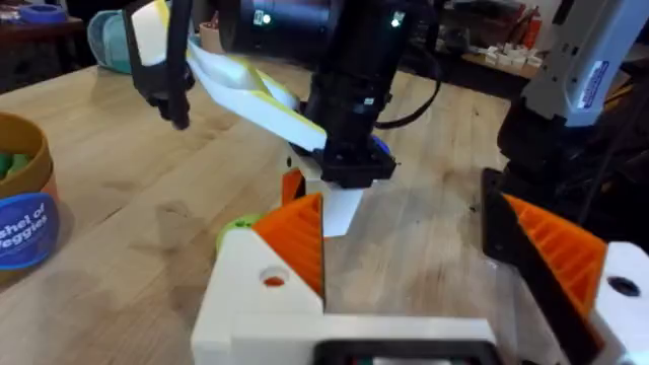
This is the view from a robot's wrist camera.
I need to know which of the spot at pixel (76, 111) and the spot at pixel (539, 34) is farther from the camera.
The farther one is the spot at pixel (539, 34).
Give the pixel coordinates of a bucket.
(23, 203)
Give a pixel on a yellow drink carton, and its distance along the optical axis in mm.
I don't see the yellow drink carton anywhere in the frame.
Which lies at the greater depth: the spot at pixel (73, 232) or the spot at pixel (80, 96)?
Looks like the spot at pixel (80, 96).
